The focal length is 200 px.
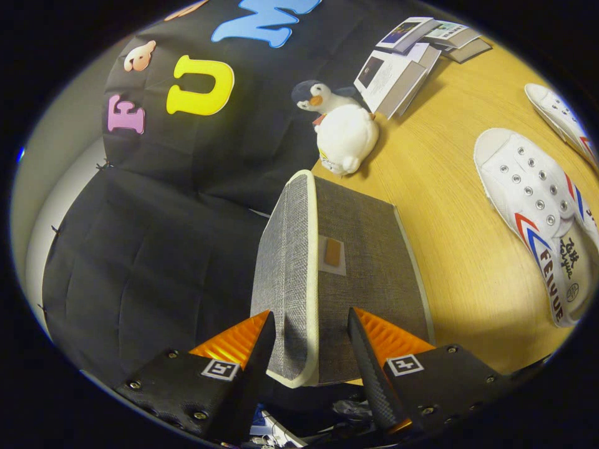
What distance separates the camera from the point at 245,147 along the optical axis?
815 mm

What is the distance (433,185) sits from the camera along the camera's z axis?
0.839 feet

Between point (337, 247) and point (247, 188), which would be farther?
point (247, 188)

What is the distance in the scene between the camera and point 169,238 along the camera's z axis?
0.804 m

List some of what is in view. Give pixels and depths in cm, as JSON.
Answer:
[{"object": "light wooden worktop", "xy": [440, 206], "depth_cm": 23.7}]

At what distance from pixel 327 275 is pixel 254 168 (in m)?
0.852

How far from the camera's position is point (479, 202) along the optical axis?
0.176m

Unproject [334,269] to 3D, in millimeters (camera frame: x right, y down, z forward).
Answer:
(32, 47, 180)

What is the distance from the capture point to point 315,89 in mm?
410

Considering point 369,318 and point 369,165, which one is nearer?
point 369,318

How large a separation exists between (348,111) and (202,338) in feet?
3.190

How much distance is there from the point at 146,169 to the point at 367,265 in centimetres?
123.4

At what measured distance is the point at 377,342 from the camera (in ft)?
0.297

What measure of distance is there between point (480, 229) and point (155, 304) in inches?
38.38

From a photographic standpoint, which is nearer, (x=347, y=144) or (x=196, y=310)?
(x=347, y=144)

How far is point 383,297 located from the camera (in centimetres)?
18.9

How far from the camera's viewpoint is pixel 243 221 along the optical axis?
1.028 m

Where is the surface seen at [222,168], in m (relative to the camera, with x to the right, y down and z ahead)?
(-0.375, -0.312, 0.914)
